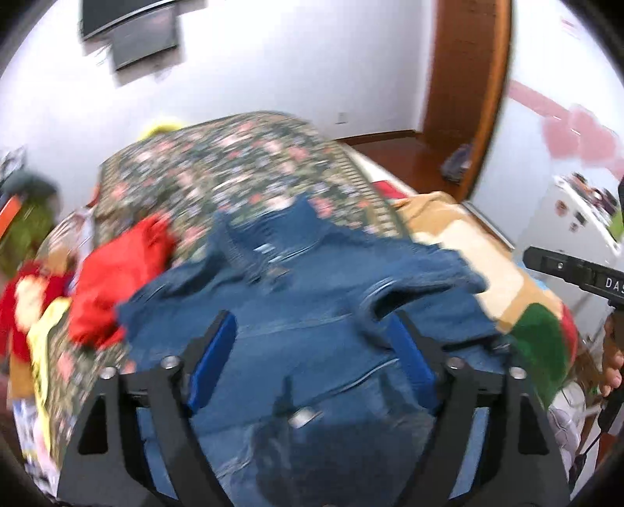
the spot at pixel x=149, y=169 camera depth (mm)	498
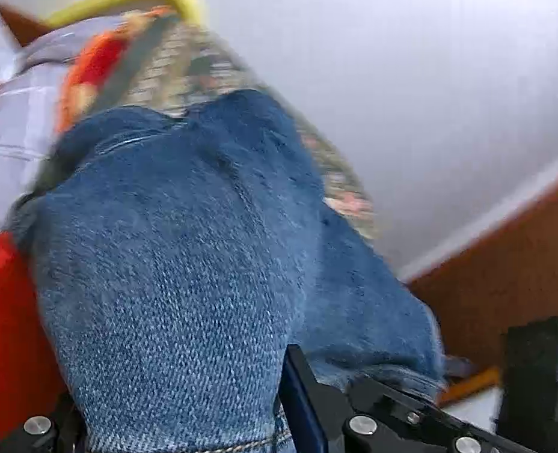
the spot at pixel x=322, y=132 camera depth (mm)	1529
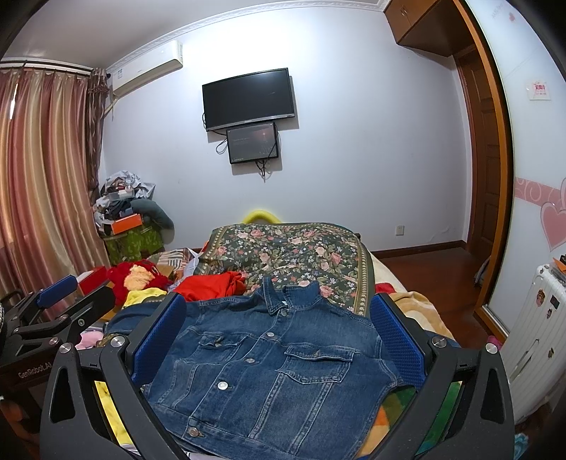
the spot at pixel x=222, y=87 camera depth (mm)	1428
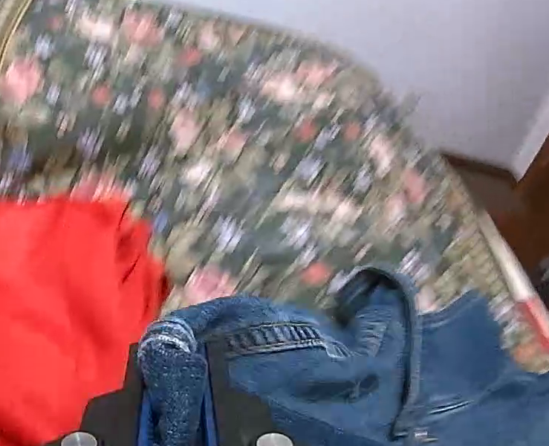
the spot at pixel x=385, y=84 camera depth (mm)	1662
